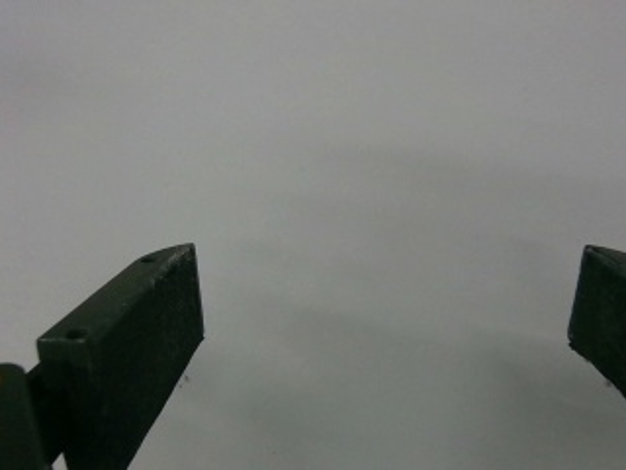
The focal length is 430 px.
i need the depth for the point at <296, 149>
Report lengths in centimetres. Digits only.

16.1

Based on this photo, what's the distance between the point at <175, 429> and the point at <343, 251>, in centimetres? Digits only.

6.7

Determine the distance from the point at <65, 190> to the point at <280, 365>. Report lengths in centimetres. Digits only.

10.8

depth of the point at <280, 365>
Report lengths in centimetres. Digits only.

11.7

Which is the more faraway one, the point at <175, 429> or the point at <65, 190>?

point at <65, 190>

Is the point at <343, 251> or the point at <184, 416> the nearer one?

point at <184, 416>

